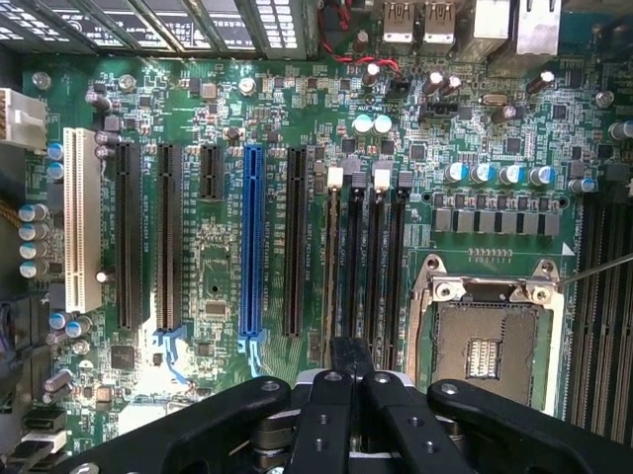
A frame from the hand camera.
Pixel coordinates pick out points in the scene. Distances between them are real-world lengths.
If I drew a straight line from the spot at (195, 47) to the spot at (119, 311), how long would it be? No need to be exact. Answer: approximately 13 centimeters
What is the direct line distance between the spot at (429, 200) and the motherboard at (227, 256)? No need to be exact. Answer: approximately 10 centimeters
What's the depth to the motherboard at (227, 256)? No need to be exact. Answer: approximately 19 centimeters
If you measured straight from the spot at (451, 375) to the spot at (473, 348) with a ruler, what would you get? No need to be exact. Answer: approximately 2 centimeters
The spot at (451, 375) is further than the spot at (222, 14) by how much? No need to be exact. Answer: approximately 5 centimeters
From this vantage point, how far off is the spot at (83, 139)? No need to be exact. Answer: approximately 17 centimeters
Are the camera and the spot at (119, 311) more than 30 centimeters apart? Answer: no
